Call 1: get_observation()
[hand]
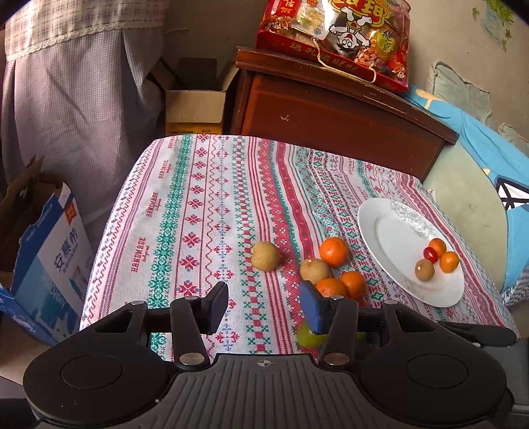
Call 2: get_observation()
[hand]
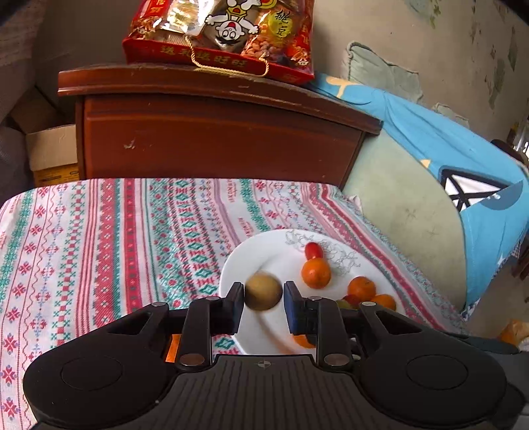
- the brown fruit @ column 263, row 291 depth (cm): 14.6
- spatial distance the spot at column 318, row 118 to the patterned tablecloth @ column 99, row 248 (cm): 33.5
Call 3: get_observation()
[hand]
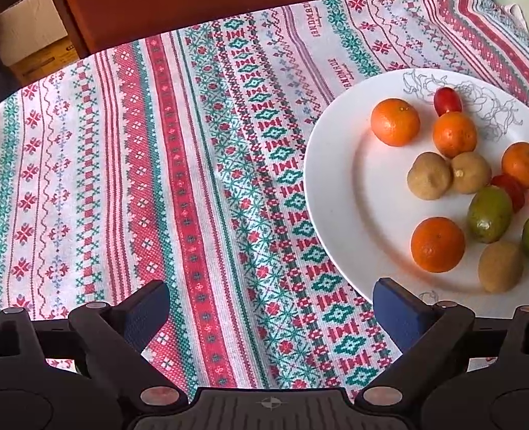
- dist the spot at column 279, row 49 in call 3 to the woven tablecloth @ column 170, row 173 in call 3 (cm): 14.1
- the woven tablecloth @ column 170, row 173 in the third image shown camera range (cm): 24.9
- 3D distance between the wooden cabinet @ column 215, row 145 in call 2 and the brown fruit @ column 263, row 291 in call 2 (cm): 22.7
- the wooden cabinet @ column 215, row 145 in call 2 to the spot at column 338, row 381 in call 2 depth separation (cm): 25.7
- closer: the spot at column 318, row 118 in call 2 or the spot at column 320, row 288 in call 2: spot at column 320, row 288 in call 2
